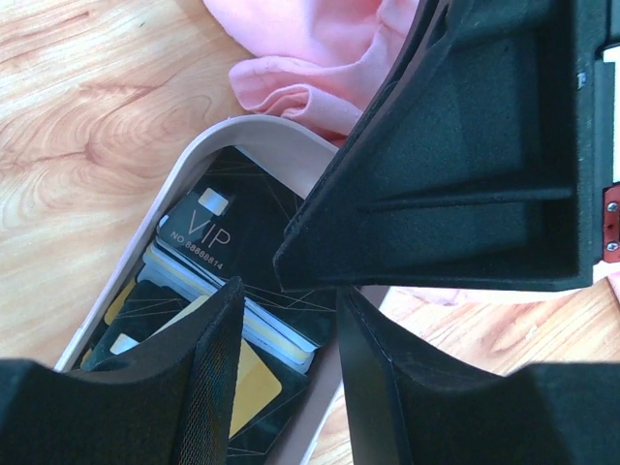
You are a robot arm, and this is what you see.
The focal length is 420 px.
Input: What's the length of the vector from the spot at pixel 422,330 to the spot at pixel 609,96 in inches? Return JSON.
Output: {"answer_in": 6.4}
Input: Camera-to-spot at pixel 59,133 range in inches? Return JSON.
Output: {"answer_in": 7.2}
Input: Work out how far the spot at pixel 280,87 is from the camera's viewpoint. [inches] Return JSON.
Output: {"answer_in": 7.4}
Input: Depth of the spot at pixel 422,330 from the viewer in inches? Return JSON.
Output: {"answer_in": 8.9}
